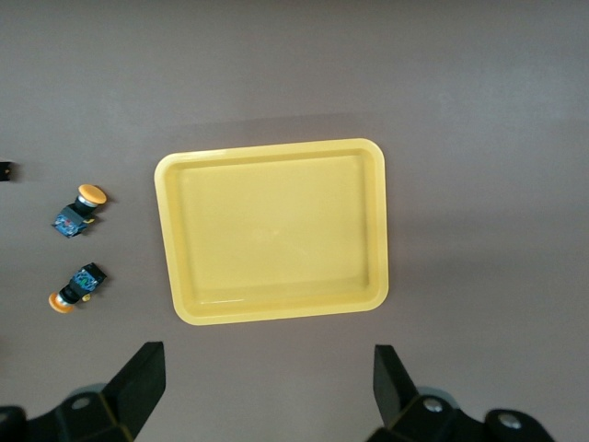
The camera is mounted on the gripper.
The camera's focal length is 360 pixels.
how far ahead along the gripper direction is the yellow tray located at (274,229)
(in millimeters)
399 mm
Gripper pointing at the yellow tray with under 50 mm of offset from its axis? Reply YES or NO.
YES
